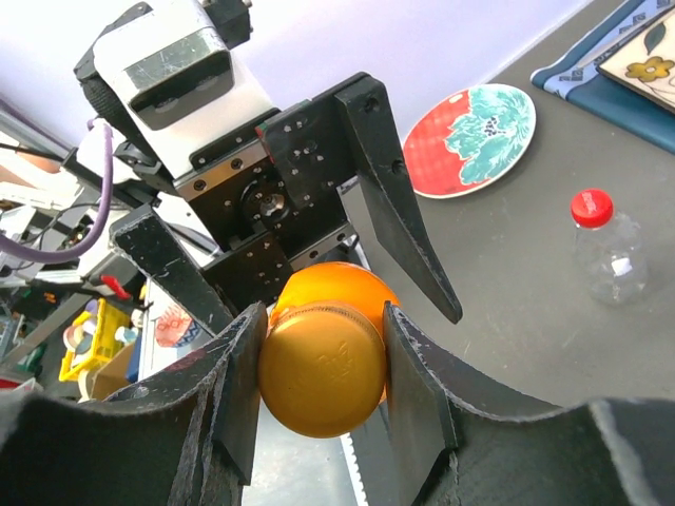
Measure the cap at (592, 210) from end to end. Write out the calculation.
Actual size ≈ 3.1 cm
Opposite edges: (592, 189), (592, 227)
Size in the image = 227 − 189 = 38 px
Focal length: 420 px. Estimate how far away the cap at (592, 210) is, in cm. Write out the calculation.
Depth = focal length × actual size ÷ size in the image = 420 × 3.1 ÷ 38 = 34.3 cm
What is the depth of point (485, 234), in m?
0.57
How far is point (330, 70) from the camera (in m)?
0.70
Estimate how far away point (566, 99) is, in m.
0.58
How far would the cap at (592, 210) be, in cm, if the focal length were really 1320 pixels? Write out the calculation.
Depth = focal length × actual size ÷ size in the image = 1320 × 3.1 ÷ 38 = 107.7 cm
